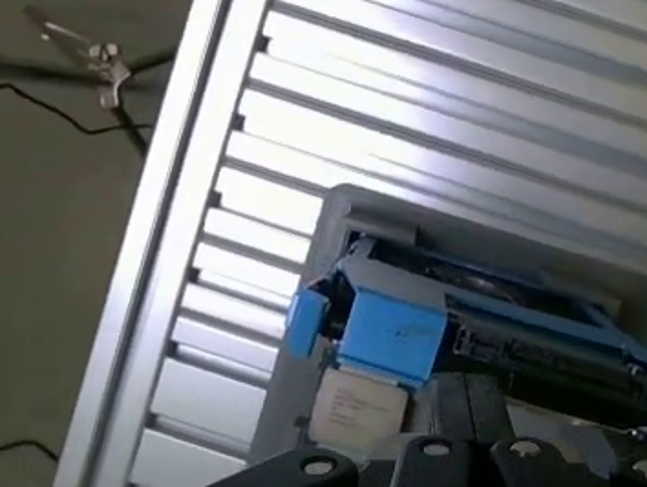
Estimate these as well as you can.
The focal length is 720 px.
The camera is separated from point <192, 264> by 37.4 cm.
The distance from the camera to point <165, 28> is 124.7 cm.
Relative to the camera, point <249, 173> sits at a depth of 36.3 cm.
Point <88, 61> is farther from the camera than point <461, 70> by 82.0 cm.
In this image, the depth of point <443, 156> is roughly 34.6 cm.
